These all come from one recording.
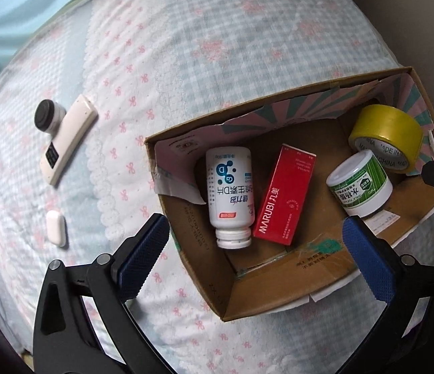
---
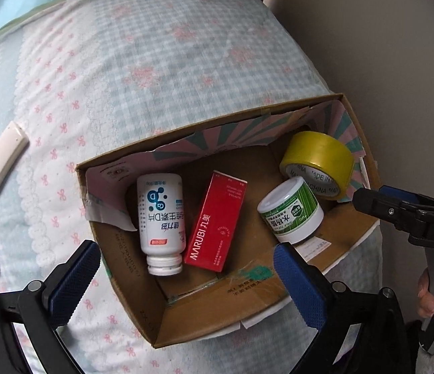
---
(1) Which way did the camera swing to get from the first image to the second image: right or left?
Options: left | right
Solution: right
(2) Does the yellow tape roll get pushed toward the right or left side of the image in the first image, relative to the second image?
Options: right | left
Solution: right
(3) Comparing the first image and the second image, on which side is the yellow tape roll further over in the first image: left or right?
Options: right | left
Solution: right
